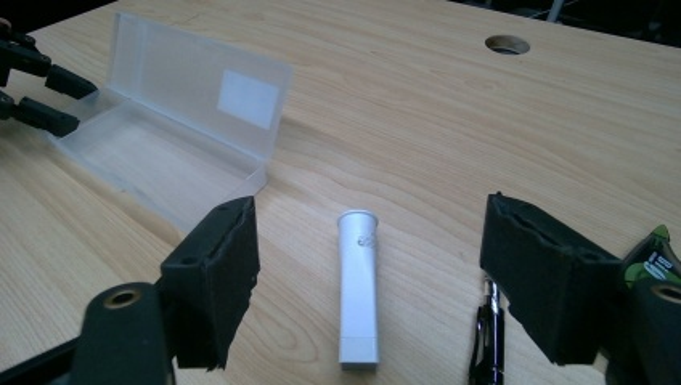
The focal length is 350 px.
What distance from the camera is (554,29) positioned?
42.3 centimetres

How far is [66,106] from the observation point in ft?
1.159

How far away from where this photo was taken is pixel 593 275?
66 mm

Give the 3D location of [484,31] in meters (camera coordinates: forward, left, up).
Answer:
(0.425, -0.177, 0.197)

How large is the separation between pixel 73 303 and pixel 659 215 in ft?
1.264

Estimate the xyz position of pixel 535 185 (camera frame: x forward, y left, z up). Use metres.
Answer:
(0.259, -0.146, 0.005)

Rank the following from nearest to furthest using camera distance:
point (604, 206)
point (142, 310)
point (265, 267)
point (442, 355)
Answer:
point (142, 310)
point (442, 355)
point (265, 267)
point (604, 206)

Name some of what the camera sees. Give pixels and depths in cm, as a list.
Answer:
- black pen (489, 340): 18.4 cm
- white tube (358, 289): 18.8 cm

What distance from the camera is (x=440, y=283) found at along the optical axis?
21.1cm

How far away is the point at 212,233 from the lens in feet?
0.256

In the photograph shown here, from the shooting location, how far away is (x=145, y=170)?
285 millimetres

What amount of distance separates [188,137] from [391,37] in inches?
10.48

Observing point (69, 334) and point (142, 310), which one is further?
point (69, 334)

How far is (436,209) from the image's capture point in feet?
0.813

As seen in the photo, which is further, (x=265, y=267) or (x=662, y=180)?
(x=662, y=180)

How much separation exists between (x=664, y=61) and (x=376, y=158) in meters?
0.340

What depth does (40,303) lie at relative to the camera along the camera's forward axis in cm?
21.1

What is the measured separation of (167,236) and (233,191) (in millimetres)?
54
